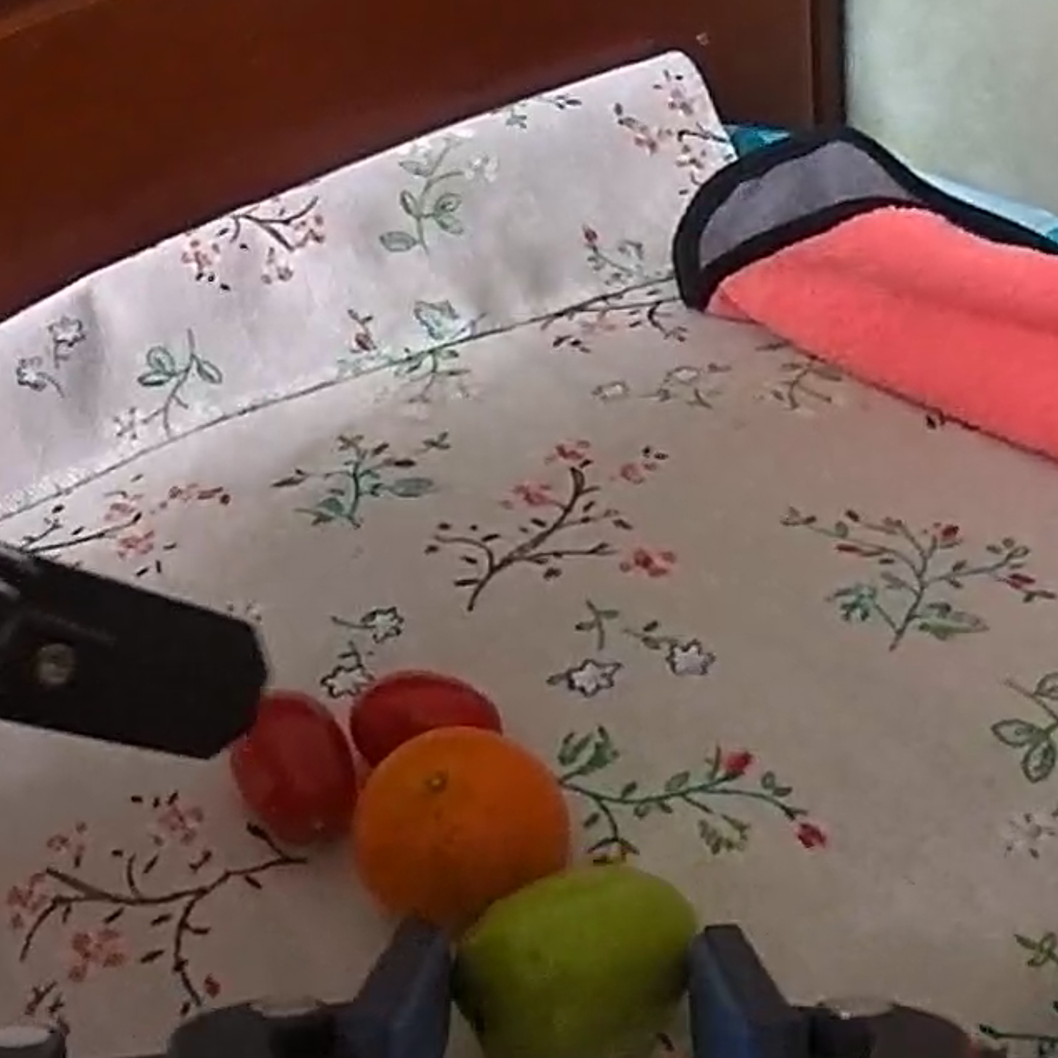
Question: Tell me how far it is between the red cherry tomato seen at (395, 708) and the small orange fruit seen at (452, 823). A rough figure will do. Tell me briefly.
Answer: Estimated: 38 mm.

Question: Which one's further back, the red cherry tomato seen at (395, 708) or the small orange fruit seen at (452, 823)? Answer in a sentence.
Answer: The red cherry tomato is further away.

